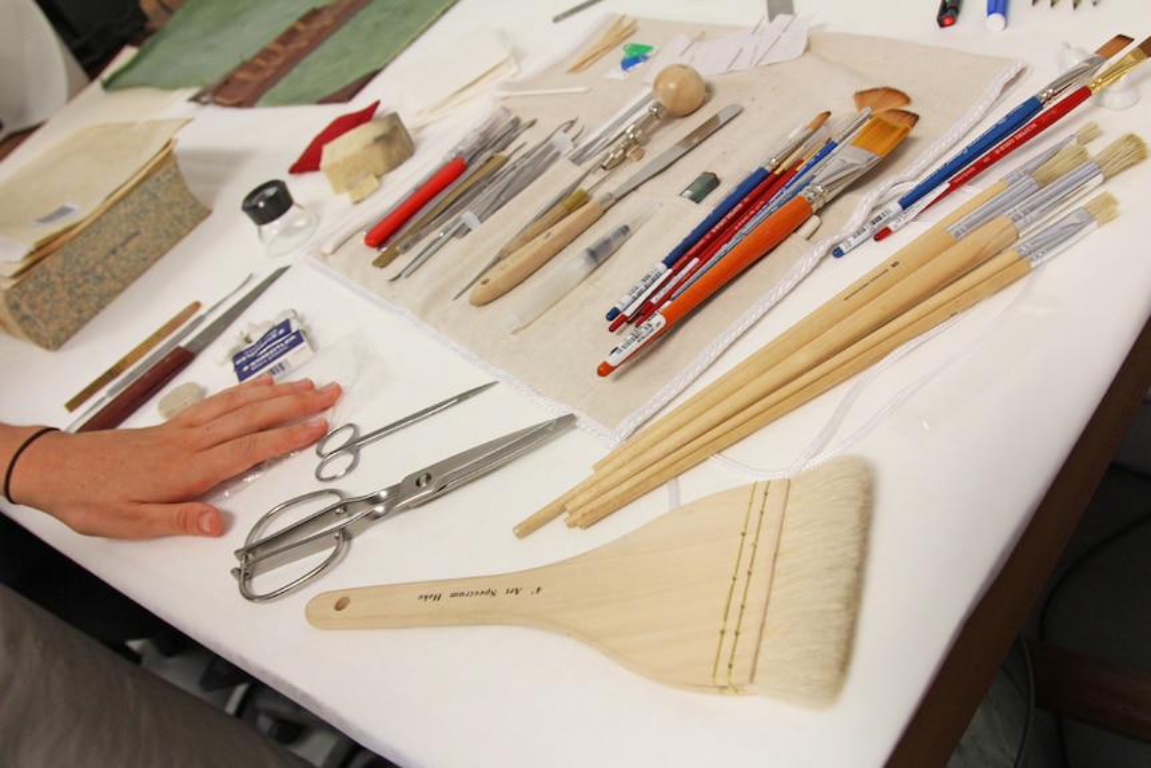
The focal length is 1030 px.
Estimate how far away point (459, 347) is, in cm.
60.6
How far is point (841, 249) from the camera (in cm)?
55.1
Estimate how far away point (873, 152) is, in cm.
56.7
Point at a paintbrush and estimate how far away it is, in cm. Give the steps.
Position in the image: (820, 338)
Edges: (516, 530), (1140, 140)
Span in the image = √((1140 - 516)² + (530 - 140)²) = 736 px
Actual span ≈ 35.0 cm
Depth = focal length × actual span / span in the image = 1030 × 35.0 / 736 = 49.0 cm
